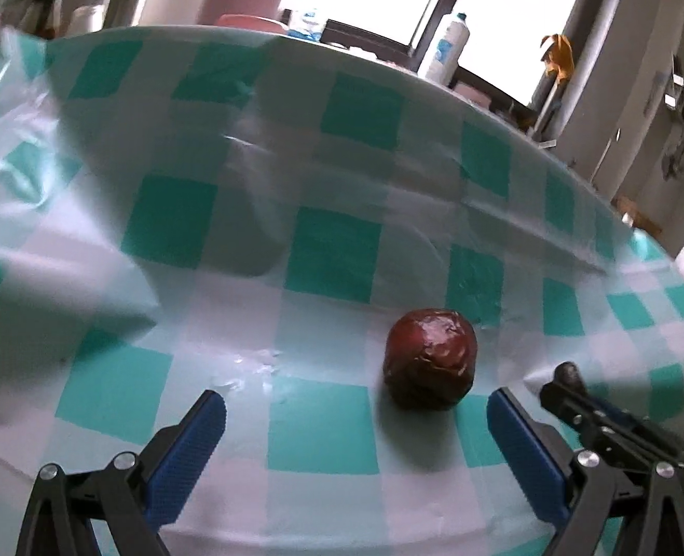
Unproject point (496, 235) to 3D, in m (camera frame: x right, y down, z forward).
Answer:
(0.132, -0.038, 0.250)

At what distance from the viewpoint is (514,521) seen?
124 mm

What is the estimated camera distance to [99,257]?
15.2 cm

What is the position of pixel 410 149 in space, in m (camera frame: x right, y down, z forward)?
(0.052, -0.100, 0.229)

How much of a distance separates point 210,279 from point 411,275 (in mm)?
139

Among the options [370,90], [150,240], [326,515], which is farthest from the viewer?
[370,90]

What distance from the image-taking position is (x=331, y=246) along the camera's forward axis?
0.705 feet

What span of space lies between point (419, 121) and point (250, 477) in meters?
0.26

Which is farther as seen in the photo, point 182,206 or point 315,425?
point 182,206

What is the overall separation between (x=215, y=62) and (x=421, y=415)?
0.28 m

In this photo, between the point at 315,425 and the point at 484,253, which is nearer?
the point at 315,425

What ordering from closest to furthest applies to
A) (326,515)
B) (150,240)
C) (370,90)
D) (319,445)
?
(326,515) → (319,445) → (150,240) → (370,90)

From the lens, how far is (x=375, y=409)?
171 millimetres

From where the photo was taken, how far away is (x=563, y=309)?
265 mm

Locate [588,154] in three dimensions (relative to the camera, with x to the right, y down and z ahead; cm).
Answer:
(82.3, -44.1, 78.5)

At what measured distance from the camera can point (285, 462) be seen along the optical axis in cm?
13.0

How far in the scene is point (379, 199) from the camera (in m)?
0.22

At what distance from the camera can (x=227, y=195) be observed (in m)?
0.20

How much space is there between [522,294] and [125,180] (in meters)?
0.33

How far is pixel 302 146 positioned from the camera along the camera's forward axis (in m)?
0.21

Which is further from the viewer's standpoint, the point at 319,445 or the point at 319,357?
the point at 319,357

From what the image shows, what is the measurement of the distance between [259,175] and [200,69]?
10.3cm

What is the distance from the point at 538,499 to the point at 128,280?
21.8 cm
